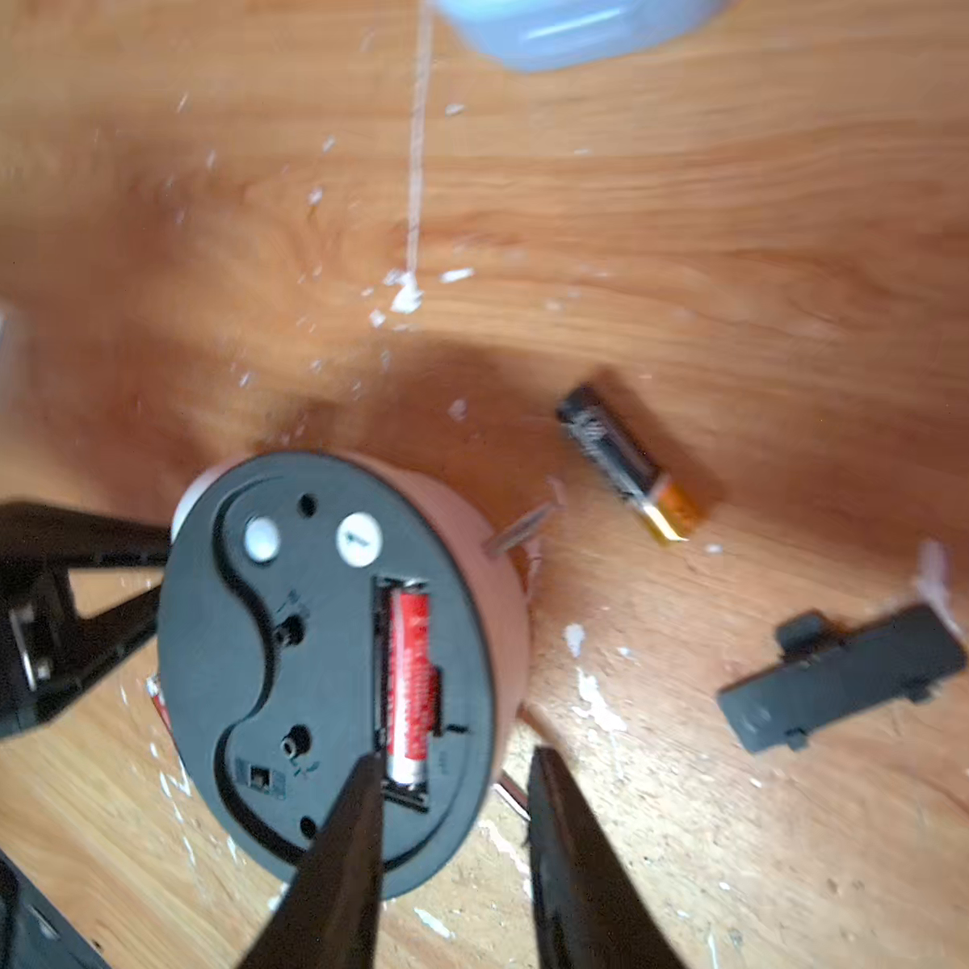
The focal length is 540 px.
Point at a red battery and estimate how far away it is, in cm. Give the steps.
Pixel: (409, 715)
Edge pixels: (408, 589), (408, 787)
Span in pixels = 787 − 589 = 198 px
True span ≈ 4.8 cm
Distance = focal length × true span / span in pixels = 540 × 4.8 / 198 = 13.1 cm
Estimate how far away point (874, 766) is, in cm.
13.9
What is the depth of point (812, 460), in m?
0.143
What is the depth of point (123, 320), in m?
0.267
